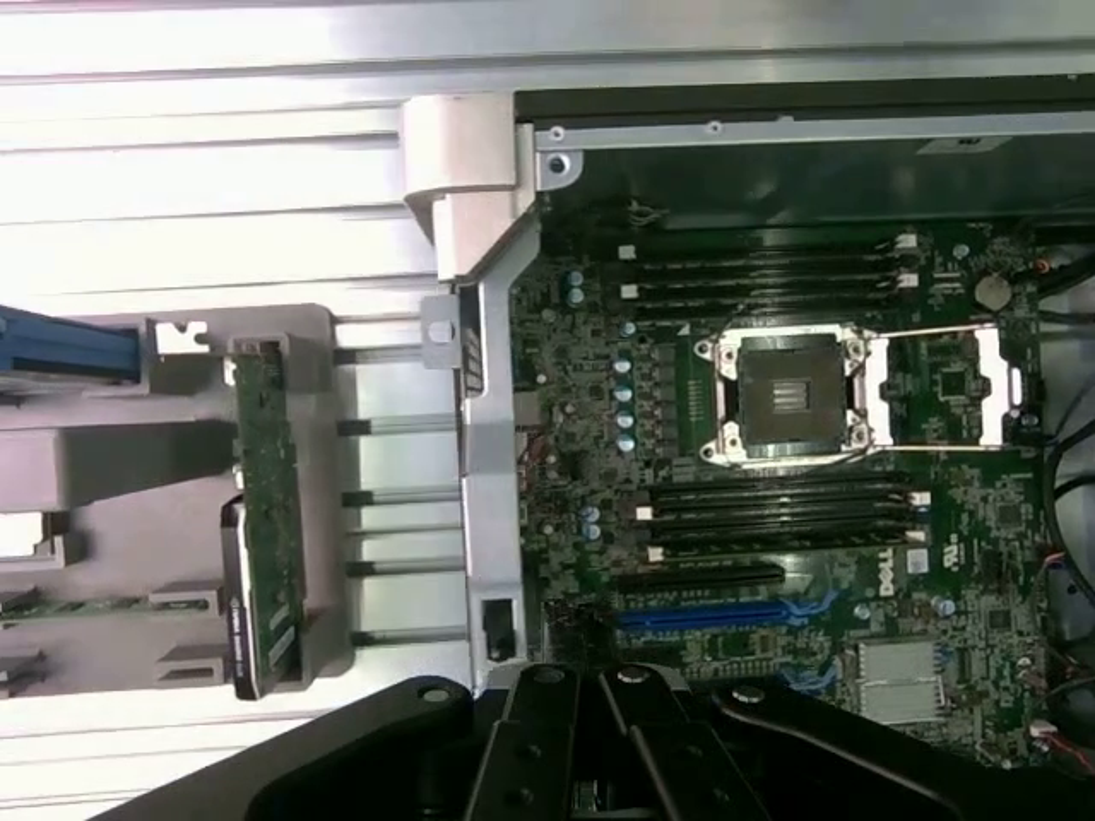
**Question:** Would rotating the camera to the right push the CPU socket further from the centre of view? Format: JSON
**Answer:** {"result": "no"}

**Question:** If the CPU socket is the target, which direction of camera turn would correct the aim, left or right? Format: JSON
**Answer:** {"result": "right"}

